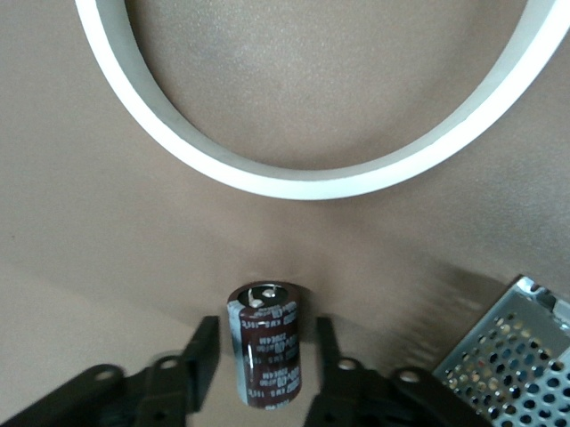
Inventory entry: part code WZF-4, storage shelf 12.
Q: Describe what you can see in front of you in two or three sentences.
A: A dark brown cylindrical capacitor with pale printed text stands on a plain greyish-brown surface, between my two black gripper fingers. Part of a white ring is visible at the top, and a silver metal object with many round holes sits at the lower right.
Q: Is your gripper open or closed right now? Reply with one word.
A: Open
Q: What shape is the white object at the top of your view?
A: A ring, partly out of view
Q: What is the distance between the camera and the capacitor near (265, 348)? Tell me briefly.
A: 13.8 cm.
Q: Distance between point (81, 363) and the capacitor near (265, 348) please
Tell me briefly.
A: It comes to 11.9 cm.
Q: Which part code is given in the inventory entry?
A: WZF-4
